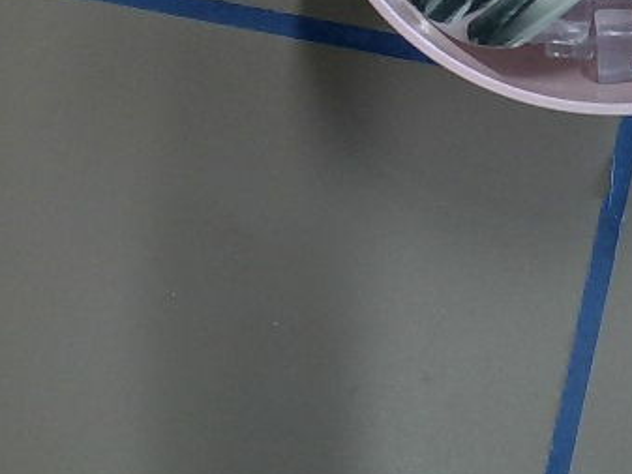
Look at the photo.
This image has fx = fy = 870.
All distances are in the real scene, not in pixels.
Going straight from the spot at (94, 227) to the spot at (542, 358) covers 20.6 centimetres.
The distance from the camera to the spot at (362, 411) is 38.9 centimetres.
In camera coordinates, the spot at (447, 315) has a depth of 37.9 centimetres.
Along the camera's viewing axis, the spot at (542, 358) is 37.5 centimetres out.
